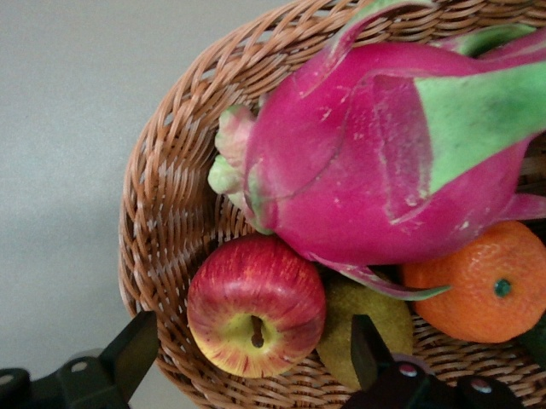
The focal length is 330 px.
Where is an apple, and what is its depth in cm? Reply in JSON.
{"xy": [257, 297], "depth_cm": 14.8}
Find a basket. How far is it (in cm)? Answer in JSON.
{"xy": [175, 221], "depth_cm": 17.7}
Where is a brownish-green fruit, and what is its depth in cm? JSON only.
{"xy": [350, 298], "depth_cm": 17.8}
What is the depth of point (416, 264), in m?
0.169
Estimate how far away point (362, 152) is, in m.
0.112
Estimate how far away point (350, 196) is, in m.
0.117
